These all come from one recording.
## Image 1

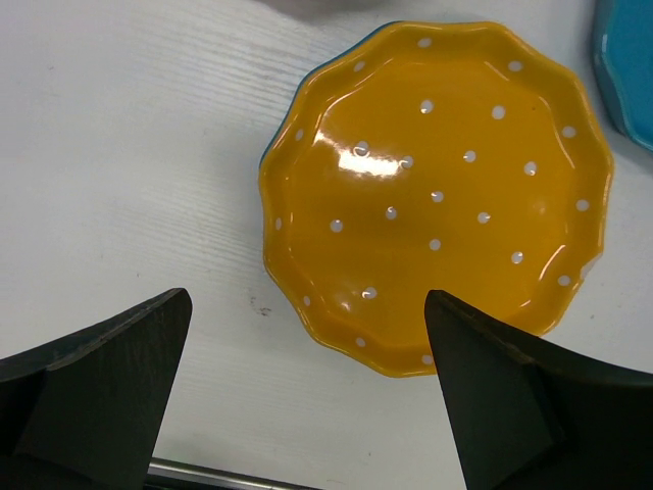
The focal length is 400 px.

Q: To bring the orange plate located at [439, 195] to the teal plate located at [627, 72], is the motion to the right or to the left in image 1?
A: right
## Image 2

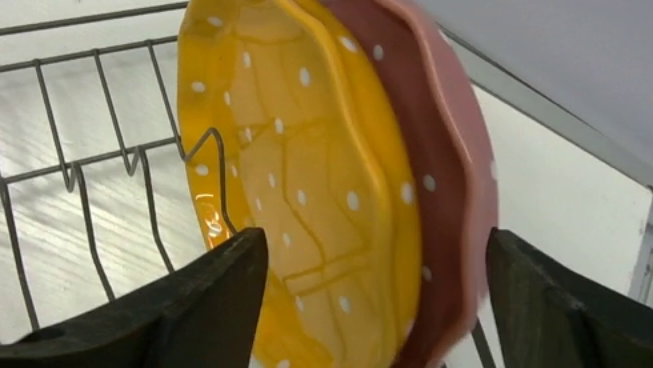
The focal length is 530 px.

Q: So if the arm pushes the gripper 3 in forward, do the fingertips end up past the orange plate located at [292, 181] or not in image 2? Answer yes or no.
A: yes
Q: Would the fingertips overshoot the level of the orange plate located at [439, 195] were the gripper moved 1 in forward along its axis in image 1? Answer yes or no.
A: no
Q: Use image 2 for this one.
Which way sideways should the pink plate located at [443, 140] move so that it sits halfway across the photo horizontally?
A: left
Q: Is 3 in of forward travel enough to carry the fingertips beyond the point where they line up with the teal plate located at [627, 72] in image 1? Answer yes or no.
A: no
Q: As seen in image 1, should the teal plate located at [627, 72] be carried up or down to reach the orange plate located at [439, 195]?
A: down
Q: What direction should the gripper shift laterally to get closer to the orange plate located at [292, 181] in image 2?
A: left
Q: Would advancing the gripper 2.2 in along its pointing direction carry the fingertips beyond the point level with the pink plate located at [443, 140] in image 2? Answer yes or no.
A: yes
